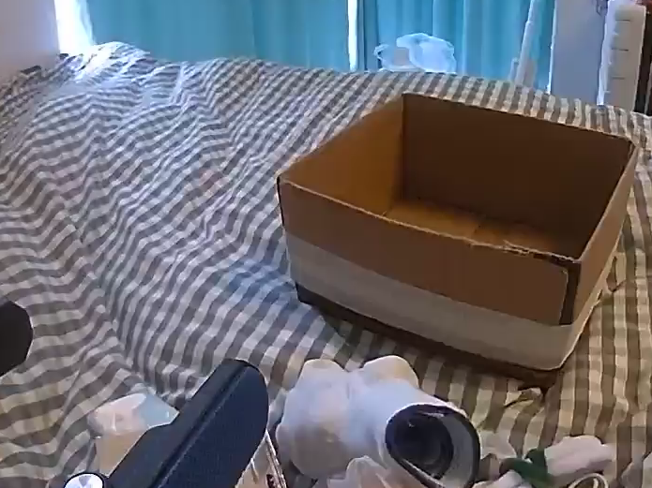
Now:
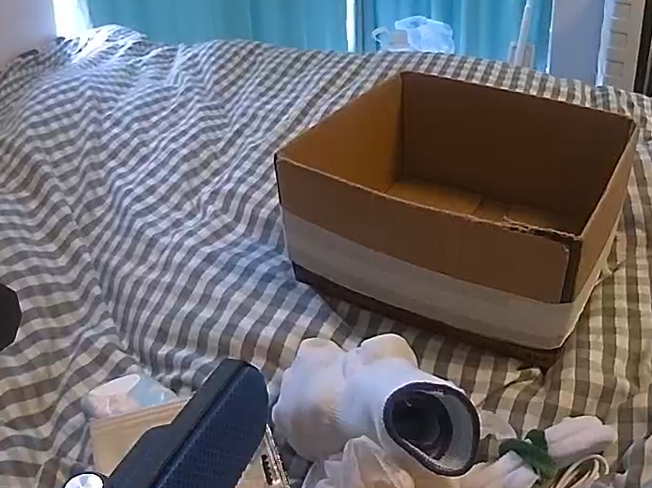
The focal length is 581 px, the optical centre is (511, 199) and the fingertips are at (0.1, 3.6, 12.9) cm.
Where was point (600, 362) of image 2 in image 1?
[599, 382]
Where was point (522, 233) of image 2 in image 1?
[521, 256]
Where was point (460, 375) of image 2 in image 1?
[461, 395]
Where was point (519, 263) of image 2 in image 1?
[518, 286]
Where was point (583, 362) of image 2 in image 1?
[582, 381]
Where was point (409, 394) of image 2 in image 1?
[411, 415]
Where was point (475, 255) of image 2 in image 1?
[475, 277]
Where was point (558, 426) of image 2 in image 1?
[558, 446]
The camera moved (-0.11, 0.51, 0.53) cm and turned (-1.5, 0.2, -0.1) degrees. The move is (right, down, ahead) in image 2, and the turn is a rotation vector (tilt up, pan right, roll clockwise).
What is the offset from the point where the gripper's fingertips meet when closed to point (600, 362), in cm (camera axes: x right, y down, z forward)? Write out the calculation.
Same point in image 1: (599, 382)
Lens distortion: small
Corrected for the turn = (599, 382) rotated by (1.5, -0.2, 0.1) degrees = (596, 365)
Shift in x = 596 - 600 = -4 px, too small to triangulate
Depth by eye ≈ 36.8 cm
Right of the camera ≈ 5.9 cm
Down from the camera ≈ 10.8 cm
From the fingertips = (right, down, depth) - fingertips = (5.9, 10.8, 36.8) - (0.1, 3.6, 12.9) = (5.8, 7.2, 23.9) cm
Between the fingers? no
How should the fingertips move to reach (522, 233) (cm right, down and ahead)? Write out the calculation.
Same point in image 1: (521, 256)
Lens distortion: small
Corrected for the turn = (521, 256) rotated by (1.5, -0.2, 0.1) degrees = (519, 241)
Shift in y = 241 - 233 = 8 px, too small to triangulate
Depth by eye ≈ 32.7 cm
Right of the camera = (x - centre x) * depth / focal length = (522 - 511) * 32.7 / 581 = 0.6 cm
Down from the camera = (y - centre y) * depth / focal length = (233 - 199) * 32.7 / 581 = 1.9 cm
From the fingertips = (right, down, depth) - fingertips = (0.6, 1.9, 32.7) - (0.1, 3.6, 12.9) = (0.5, -1.7, 19.8) cm
Between the fingers? no
